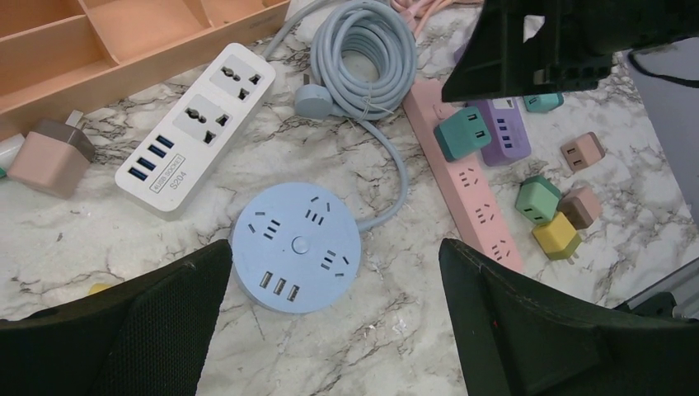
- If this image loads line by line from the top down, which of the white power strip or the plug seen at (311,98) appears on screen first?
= the plug
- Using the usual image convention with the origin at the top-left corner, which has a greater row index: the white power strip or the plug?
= the white power strip
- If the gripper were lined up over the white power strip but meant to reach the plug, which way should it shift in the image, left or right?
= right
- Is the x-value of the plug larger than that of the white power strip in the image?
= yes
